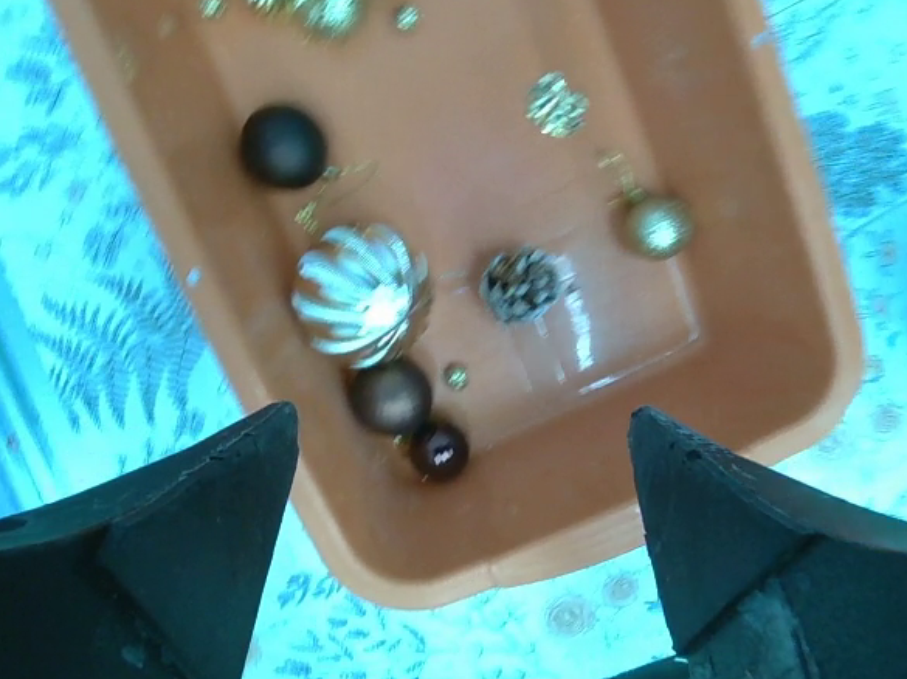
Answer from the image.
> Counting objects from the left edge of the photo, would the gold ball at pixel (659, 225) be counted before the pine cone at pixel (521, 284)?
No
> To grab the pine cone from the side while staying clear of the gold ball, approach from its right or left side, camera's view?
Left
